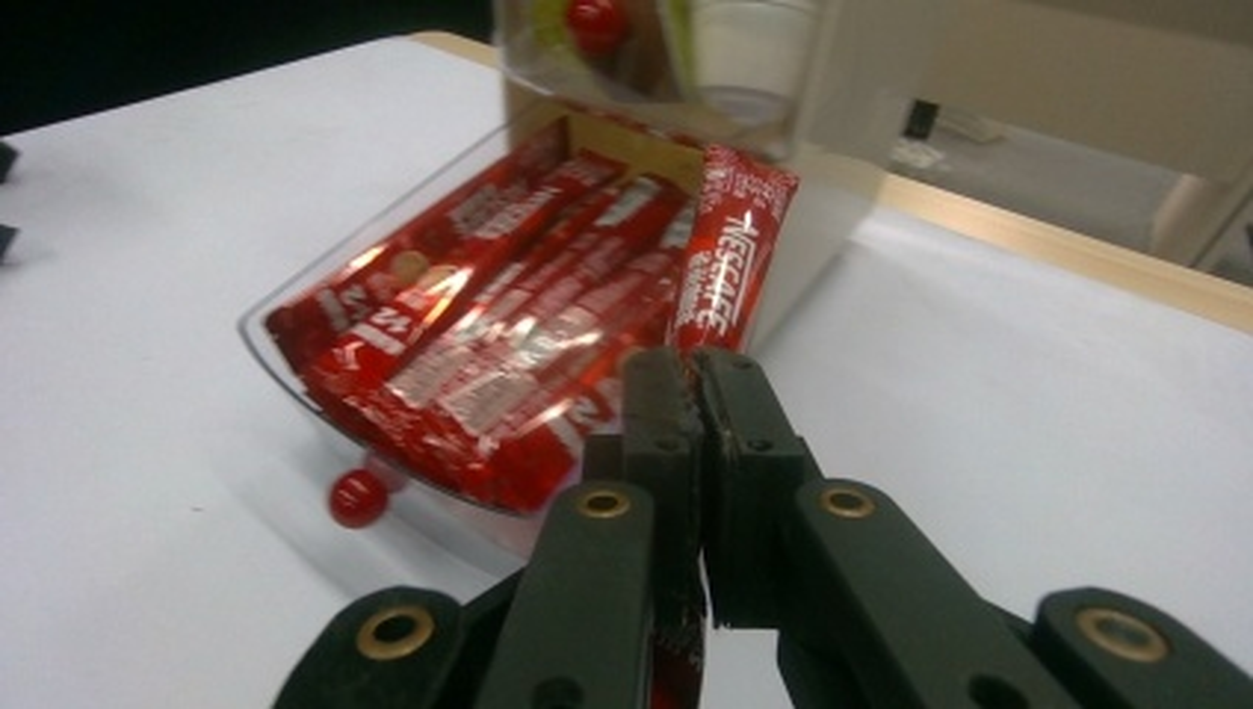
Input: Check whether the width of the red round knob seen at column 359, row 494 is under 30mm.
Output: yes
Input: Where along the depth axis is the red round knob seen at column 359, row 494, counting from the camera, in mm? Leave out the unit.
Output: 182
